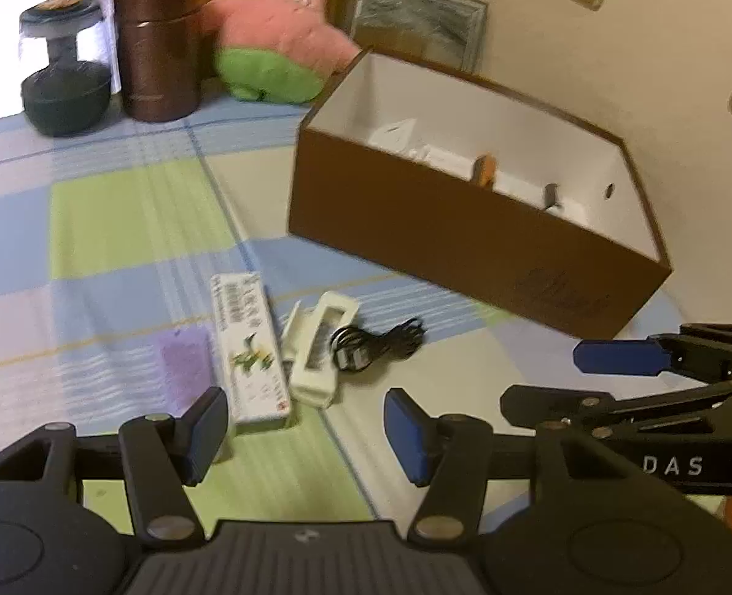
distance from camera to the spot at pixel x=367, y=507	28.0 cm
point-to-point distance the spot at pixel x=433, y=35–the spot at pixel x=427, y=305	45.6 cm
closer to viewer the spot at pixel x=106, y=532 vs the spot at pixel x=83, y=99	the spot at pixel x=106, y=532
distance from camera to the spot at pixel x=538, y=294	39.0 cm
the spot at pixel x=433, y=35 depth (from camera)	61.1 cm
